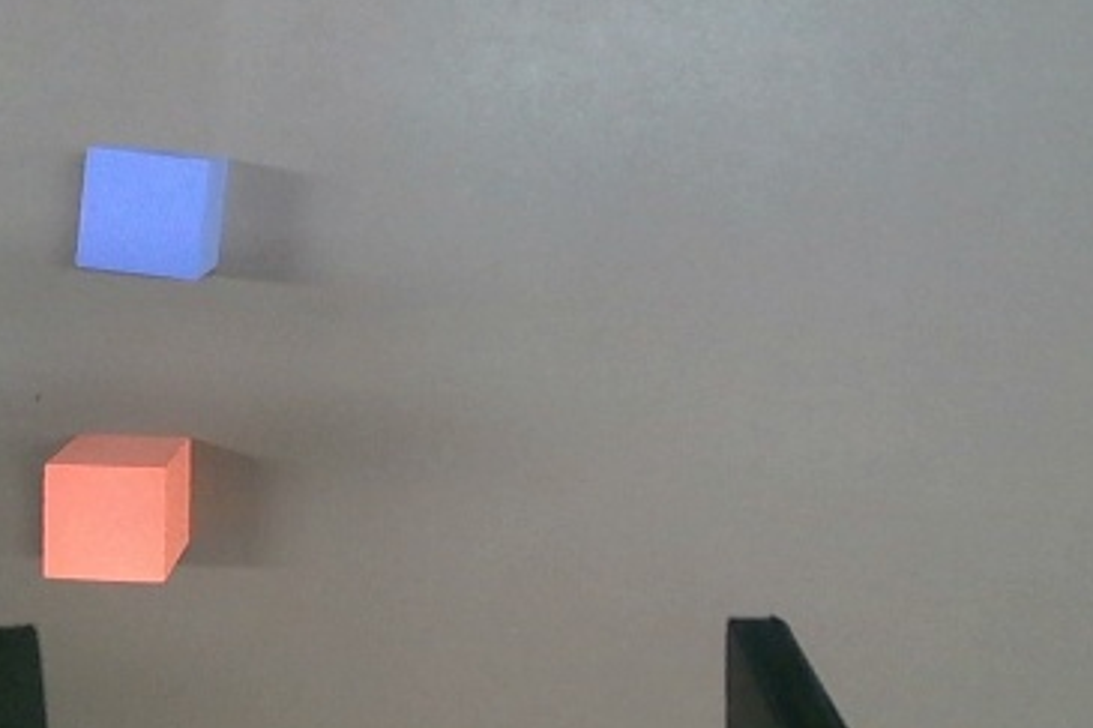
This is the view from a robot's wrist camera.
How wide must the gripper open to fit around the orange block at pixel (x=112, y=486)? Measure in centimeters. ~7.2 centimeters
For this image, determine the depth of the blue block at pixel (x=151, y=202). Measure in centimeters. ~56.3 centimeters
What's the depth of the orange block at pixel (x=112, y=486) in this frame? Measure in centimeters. ~58.5 centimeters
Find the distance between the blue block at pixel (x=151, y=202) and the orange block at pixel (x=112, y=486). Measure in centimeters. ~14.8 centimeters
